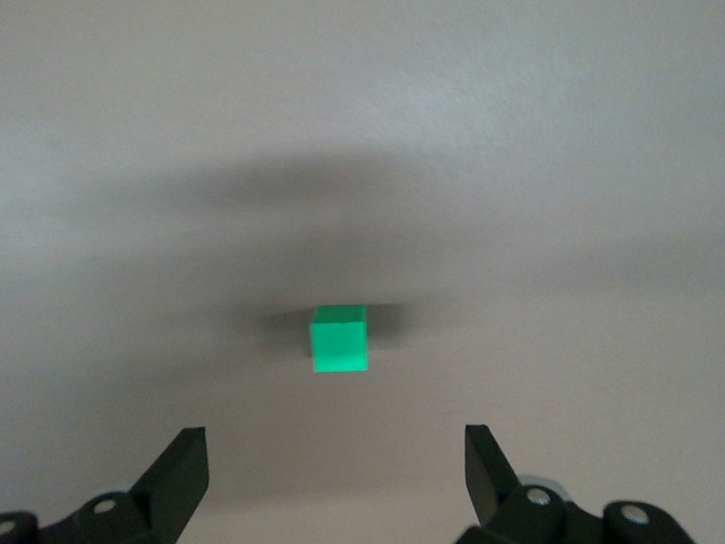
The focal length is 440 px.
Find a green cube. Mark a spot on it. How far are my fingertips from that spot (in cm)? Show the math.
Where the fingertips would meet: pixel (336, 433), depth ≈ 16.4 cm
Green cube: pixel (338, 329), depth ≈ 29.3 cm
Ahead = object depth − fingertip depth = 29.3 − 16.4 = 12.9 cm
Right of the fingertips ≈ -0.7 cm
Down from the fingertips ≈ -2.3 cm
Distance = √(ahead² + right² + down²) = √(12.9² + (-0.7)² + (-2.3)²) = 13.1 cm
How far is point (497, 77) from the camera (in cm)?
27.4
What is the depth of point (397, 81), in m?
0.275
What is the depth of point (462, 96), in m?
0.277
